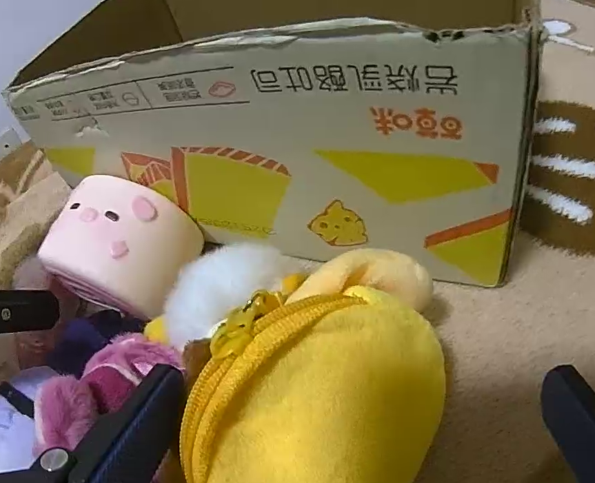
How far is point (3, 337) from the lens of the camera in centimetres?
17.8

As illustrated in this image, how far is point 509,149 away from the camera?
10.3 cm

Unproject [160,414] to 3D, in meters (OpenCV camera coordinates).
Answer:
(-0.034, 0.040, 0.092)

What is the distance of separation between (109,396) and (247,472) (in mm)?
51

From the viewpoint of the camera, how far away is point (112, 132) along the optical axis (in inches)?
6.56

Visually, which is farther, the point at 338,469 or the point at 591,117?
the point at 591,117

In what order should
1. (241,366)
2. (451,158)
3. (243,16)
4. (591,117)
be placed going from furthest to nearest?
(243,16) > (591,117) > (451,158) > (241,366)

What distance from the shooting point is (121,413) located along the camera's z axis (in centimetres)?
8.5

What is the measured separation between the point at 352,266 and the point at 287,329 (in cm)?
3.1

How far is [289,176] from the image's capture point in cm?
14.8

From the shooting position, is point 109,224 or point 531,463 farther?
point 109,224

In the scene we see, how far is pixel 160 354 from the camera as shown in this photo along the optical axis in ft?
0.438

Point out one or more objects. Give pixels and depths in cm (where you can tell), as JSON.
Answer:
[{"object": "magenta plush", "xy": [118, 389]}, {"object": "open cardboard box", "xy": [298, 134], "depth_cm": 13.0}, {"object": "pink marshmallow plush", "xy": [118, 244], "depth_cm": 17.3}, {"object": "white fluffy toy", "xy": [222, 293], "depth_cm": 14.0}, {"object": "yellow zip plush pouch", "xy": [311, 444], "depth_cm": 9.3}]

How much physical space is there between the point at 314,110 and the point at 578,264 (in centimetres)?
12.7

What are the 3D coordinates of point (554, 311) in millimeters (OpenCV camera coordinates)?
(99, 27, 142)

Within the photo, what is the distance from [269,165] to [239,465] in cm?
9.7

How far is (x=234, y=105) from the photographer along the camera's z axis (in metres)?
0.128

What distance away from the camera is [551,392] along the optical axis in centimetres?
8.8
